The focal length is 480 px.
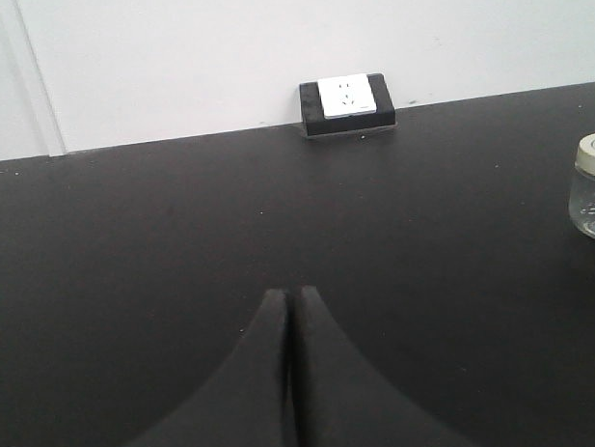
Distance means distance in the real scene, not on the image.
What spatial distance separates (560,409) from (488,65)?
701mm

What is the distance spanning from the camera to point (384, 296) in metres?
0.393

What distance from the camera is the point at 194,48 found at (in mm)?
779

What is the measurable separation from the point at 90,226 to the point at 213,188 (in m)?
0.157

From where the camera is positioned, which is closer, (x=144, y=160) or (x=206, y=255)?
(x=206, y=255)

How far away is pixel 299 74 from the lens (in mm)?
819

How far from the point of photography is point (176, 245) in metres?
0.501

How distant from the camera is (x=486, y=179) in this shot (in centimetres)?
56.5

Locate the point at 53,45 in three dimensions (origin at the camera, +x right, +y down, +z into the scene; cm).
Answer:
(-39.1, -28.5, 75.2)

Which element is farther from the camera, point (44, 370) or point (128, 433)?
point (44, 370)

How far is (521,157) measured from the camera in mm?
607

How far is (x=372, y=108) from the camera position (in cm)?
77.0

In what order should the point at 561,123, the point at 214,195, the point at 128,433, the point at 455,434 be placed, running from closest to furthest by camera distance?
the point at 455,434, the point at 128,433, the point at 214,195, the point at 561,123

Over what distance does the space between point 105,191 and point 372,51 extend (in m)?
0.493

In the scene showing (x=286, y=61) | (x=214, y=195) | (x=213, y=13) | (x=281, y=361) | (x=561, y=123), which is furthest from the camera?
(x=286, y=61)

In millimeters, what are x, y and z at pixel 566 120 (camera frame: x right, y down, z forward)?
(397, -153, 709)

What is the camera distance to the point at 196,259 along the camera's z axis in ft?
1.552

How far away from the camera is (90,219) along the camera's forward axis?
0.580 metres

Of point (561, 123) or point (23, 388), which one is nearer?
point (23, 388)

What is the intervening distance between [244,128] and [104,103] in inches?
9.52

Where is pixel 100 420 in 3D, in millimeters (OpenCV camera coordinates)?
(-124, 124, 308)

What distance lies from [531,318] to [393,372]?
0.114m

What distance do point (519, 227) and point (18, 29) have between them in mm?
760
